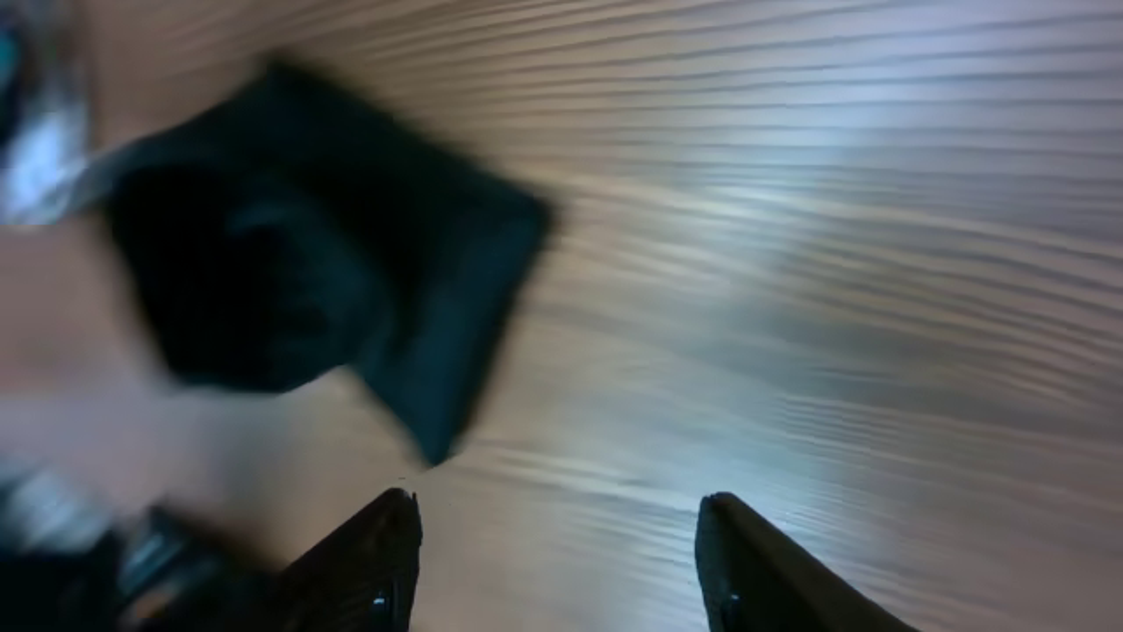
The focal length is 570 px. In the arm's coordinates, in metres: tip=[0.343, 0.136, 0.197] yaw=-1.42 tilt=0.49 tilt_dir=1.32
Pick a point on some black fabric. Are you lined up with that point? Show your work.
Black fabric: pixel (329, 248)
Where the gripper would land: (747, 294)
Error right in the picture ≈ -0.260 m
Error up in the picture ≈ 0.008 m
Picture right, in the arm's axes = (cos(yaw), sin(yaw)) = (cos(-1.42), sin(-1.42)) = (0.150, -0.989)
Picture up, in the arm's axes = (-sin(yaw), cos(yaw)) = (0.989, 0.150)
Move = error right × picture right + error up × picture up = -0.260 × (0.150, -0.989) + 0.008 × (0.989, 0.150) = (-0.031, 0.258) m
Target = tip + move = (0.343, 0.136) + (-0.031, 0.258) = (0.312, 0.394) m
Distance to move = √((-0.031)² + 0.258²) = 0.260 m
Lined up (within 0.02 m)? 0.260 ≥ 0.02, so no
